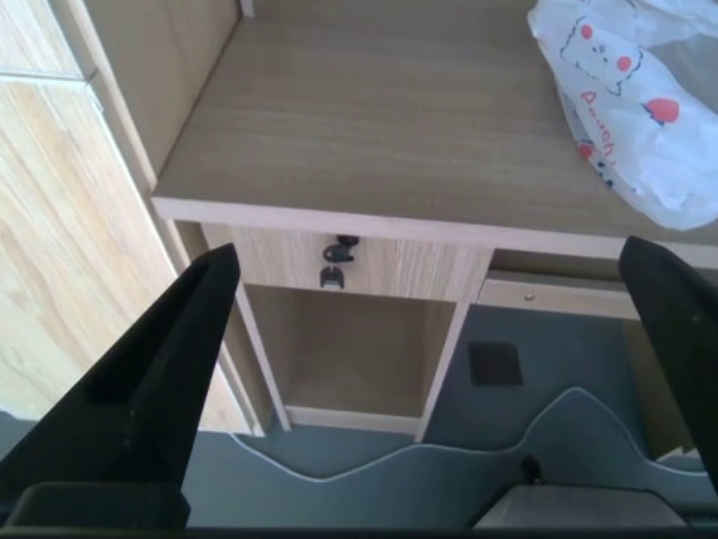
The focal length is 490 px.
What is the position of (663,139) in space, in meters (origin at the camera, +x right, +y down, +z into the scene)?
(0.255, -0.108, 0.401)

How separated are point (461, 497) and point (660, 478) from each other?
41.7 centimetres

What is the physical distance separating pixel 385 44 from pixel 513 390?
78.4 centimetres

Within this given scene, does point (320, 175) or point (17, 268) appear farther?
point (17, 268)

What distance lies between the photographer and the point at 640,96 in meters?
0.399

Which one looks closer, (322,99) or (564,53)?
(564,53)

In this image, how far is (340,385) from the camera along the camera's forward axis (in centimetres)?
95.7

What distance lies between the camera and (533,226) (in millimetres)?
437

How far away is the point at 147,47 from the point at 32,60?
94mm

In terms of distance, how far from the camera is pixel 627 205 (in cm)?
45.6

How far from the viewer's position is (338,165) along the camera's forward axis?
1.567ft

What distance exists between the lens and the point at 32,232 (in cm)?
50.3

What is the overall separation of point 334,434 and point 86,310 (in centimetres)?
57.9

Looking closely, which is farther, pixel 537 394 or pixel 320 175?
pixel 537 394

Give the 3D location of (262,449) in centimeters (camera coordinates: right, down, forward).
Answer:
(-19.6, 37.0, 100.9)

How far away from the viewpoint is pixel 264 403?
3.054ft

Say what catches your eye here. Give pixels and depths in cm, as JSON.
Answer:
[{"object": "shopping bag", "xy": [666, 98], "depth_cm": 39.1}]

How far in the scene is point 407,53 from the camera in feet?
1.988
